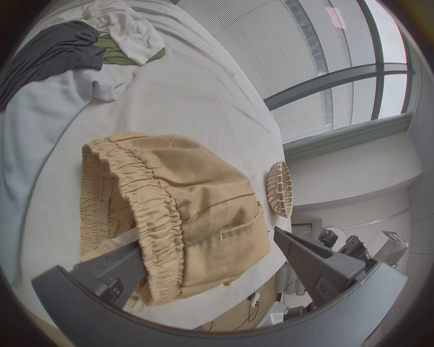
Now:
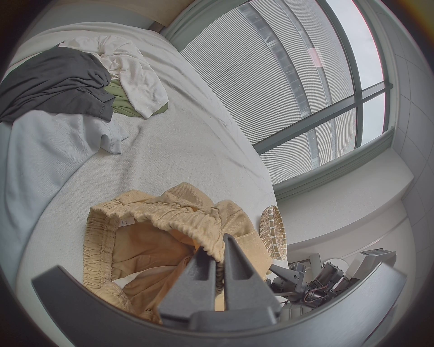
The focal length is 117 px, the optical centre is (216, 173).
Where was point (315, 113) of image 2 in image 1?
[333, 72]
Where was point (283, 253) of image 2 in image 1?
[288, 211]
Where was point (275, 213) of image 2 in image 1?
[284, 170]
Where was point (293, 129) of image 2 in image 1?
[308, 86]
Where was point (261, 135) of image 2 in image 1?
[272, 90]
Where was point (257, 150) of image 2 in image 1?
[268, 105]
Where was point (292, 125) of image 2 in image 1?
[307, 82]
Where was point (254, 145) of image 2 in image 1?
[264, 100]
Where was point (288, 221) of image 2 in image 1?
[294, 182]
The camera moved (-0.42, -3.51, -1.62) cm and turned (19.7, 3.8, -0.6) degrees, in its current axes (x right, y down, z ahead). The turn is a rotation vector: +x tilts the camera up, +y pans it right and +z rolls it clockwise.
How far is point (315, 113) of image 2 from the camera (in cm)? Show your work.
Same point in image 1: (333, 72)
Lens distortion: too large to triangulate
Depth by eye: about 102.2 cm
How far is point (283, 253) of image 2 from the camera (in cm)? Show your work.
Same point in image 1: (288, 211)
Lens distortion: too large to triangulate
Depth by eye: about 48.0 cm
